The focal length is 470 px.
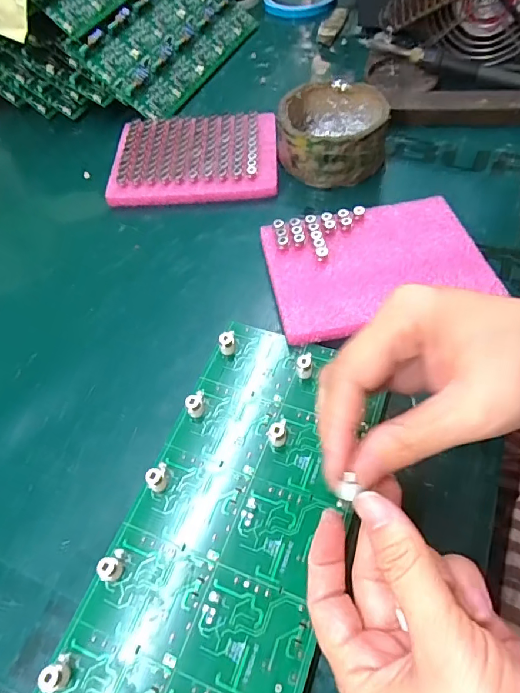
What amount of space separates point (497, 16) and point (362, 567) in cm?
49.2

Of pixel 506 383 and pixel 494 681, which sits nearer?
pixel 494 681

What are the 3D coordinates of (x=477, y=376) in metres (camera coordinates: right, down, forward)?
(0.084, 0.012, 0.180)

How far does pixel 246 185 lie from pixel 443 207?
156mm

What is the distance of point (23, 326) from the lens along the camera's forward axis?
0.328 meters

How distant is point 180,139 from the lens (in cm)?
41.5

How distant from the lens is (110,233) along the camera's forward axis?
1.244ft

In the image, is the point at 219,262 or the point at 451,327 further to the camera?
the point at 219,262

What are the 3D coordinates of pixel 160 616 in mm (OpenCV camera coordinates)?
(-46, 125, 217)

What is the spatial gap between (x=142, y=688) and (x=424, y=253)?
29.4cm

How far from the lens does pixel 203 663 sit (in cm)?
20.5

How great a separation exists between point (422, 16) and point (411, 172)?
0.171 metres

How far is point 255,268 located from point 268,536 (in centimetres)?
19.0

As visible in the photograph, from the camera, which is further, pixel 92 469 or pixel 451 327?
pixel 92 469

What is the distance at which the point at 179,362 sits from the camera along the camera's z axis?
30.4 cm

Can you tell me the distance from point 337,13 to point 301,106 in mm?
241

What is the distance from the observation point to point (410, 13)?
1.452 ft

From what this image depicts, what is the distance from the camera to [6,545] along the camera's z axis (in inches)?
9.76

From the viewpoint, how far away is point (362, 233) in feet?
1.132

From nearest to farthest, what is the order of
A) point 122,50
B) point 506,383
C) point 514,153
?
point 506,383
point 514,153
point 122,50

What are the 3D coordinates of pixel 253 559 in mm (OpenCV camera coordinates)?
(-3, 104, 228)

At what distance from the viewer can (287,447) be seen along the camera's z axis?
10.19 inches

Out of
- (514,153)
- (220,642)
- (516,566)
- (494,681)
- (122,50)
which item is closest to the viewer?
(494,681)
